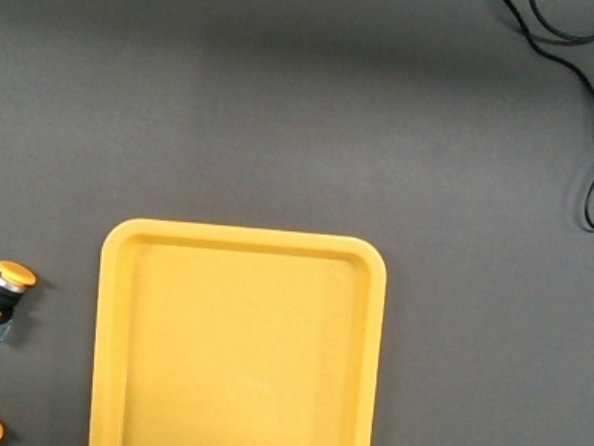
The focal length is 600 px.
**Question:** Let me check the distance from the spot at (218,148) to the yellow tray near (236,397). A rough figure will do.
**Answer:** 244 mm.

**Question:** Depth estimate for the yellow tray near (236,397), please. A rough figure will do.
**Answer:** 576 mm.

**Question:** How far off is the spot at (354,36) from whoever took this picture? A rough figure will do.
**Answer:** 590 mm.

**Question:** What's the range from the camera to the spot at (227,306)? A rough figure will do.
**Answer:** 577 mm.

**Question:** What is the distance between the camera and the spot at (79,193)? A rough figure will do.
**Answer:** 579 mm.

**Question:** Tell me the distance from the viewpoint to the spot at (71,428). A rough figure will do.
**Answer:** 574 mm.

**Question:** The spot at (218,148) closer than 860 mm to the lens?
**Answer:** Yep.

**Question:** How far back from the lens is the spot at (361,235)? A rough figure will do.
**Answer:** 586 mm.

